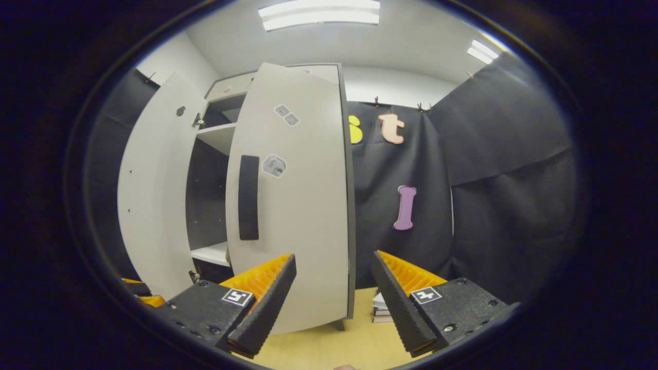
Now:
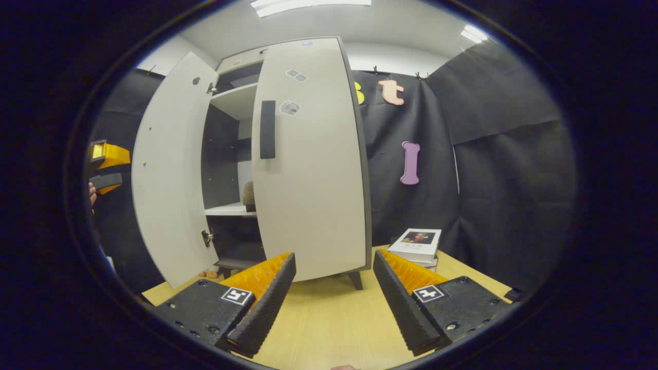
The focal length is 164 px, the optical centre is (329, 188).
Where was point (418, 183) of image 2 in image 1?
[411, 228]
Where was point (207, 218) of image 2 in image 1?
[194, 260]
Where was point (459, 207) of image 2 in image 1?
[452, 249]
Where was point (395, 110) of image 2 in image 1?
[393, 150]
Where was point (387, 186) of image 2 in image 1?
[379, 232]
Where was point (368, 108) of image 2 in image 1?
[366, 147]
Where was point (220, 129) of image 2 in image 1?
[208, 167]
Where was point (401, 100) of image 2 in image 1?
[400, 138]
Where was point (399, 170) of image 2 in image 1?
[393, 216]
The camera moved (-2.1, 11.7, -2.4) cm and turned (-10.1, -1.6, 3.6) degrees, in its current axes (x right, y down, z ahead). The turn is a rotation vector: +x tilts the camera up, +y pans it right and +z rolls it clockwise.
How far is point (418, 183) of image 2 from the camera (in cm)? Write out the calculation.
In image 1: (411, 228)
Lens distortion: too large to triangulate
Depth ≈ 88.9 cm
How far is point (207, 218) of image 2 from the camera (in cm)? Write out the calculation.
In image 1: (194, 260)
Lens distortion: too large to triangulate
Depth ≈ 40.6 cm
